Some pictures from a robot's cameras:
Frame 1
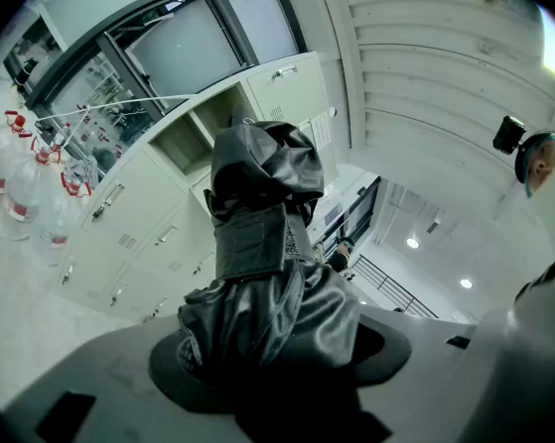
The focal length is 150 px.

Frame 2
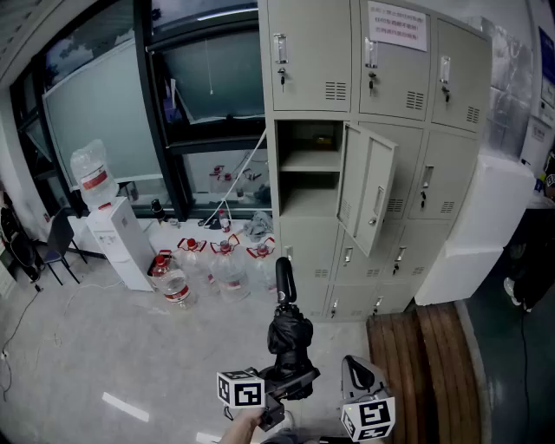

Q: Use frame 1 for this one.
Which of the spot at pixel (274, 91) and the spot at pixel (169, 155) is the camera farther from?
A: the spot at pixel (169, 155)
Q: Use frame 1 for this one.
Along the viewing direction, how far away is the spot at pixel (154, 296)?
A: about 26.7 in
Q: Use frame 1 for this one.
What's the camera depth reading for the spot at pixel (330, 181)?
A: about 45.3 in
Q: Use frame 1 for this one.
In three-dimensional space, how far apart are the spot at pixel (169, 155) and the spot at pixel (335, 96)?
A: about 64.1 in
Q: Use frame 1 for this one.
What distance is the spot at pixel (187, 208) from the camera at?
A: about 24.0 in
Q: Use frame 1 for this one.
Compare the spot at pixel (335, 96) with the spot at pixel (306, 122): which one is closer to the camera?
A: the spot at pixel (306, 122)
